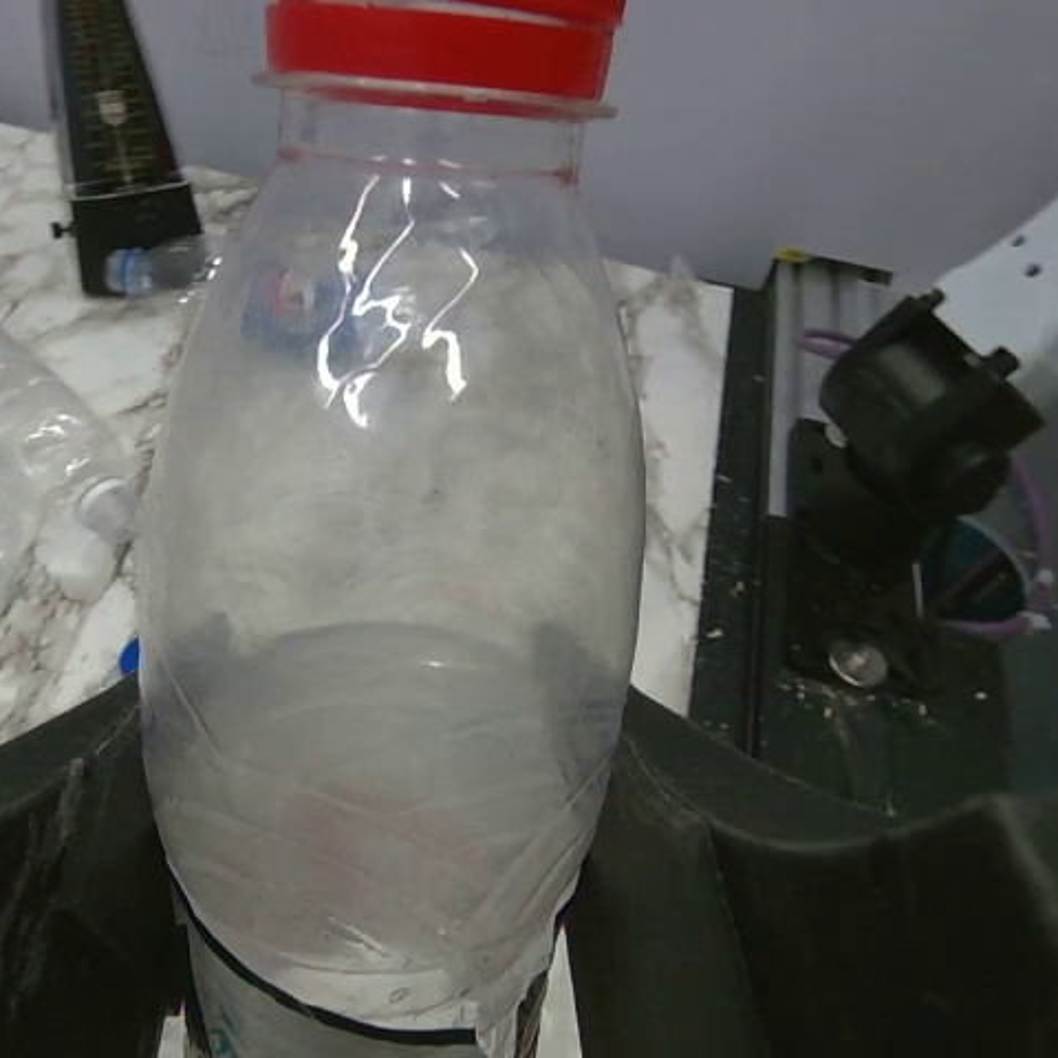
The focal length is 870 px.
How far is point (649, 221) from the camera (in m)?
0.703
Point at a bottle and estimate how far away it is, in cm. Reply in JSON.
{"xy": [384, 662], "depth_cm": 7.6}
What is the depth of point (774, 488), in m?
0.537
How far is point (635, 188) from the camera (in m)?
0.686
